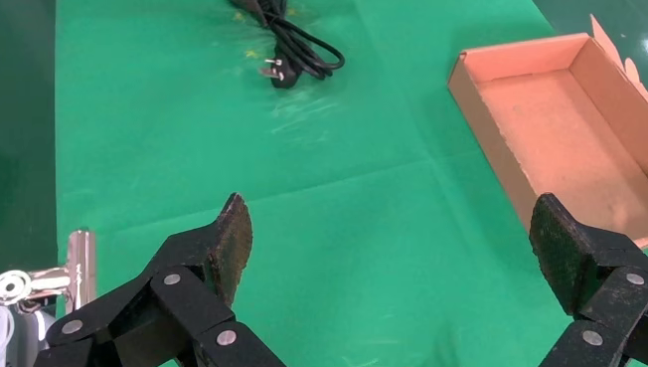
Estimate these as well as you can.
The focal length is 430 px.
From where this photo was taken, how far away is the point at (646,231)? 16.1 in
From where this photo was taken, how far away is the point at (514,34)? 21.4 in
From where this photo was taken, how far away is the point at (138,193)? 14.8 in
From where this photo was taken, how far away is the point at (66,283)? 12.9 in
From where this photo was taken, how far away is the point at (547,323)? 14.1 in
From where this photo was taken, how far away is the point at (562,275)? 4.7 in
